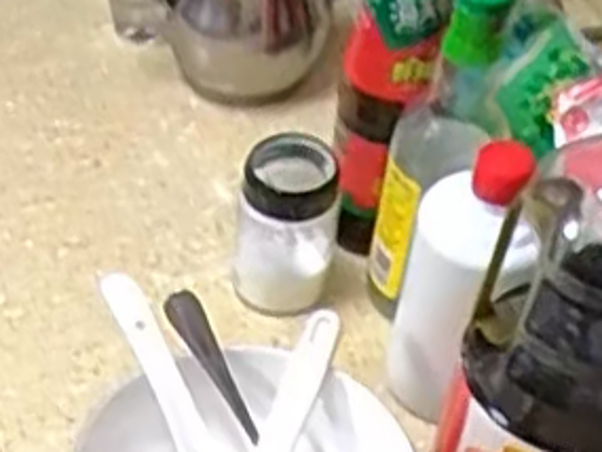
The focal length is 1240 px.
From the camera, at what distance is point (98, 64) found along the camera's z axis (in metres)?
1.02

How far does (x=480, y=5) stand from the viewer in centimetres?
67.6

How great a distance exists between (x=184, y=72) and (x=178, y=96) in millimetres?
31

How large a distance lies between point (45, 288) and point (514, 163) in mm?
337

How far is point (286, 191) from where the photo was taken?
2.576 ft

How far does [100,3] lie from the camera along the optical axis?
1.06m

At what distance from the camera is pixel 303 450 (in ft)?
2.28

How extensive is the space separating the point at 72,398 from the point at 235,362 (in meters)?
0.13

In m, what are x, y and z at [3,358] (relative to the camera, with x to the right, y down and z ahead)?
(-0.193, 0.085, 0.787)

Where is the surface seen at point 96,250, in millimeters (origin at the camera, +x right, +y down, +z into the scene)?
(-143, 17, 858)

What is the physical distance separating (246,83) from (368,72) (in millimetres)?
225

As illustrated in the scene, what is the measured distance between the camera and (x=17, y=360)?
0.79 metres

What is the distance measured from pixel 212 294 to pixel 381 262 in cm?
11.7

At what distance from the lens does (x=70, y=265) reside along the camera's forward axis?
85.1 centimetres

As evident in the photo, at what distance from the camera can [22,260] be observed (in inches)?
33.73

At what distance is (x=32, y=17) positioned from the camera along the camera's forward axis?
41.24 inches

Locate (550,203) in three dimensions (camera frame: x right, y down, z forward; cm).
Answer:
(11.1, -0.9, 58.6)

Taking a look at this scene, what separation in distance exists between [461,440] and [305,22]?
0.39 meters
